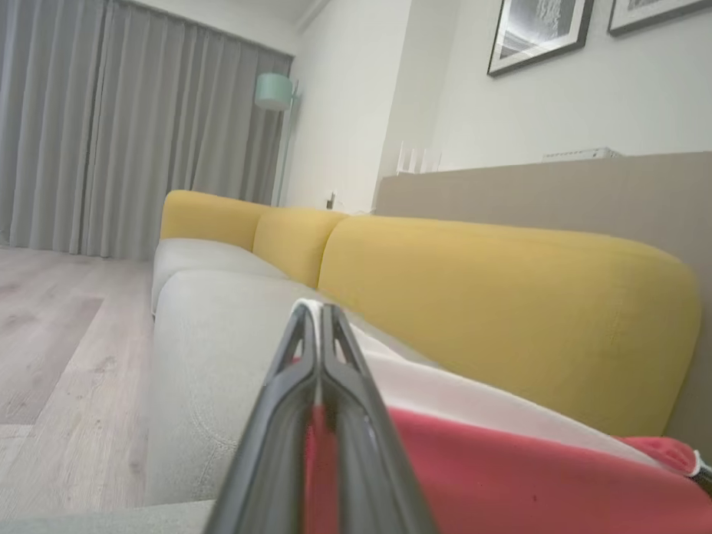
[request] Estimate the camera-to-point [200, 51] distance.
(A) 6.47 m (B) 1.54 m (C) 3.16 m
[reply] (C) 3.16 m
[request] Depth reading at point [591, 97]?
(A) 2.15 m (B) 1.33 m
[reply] (B) 1.33 m
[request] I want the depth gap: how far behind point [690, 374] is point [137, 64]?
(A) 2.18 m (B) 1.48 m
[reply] (A) 2.18 m
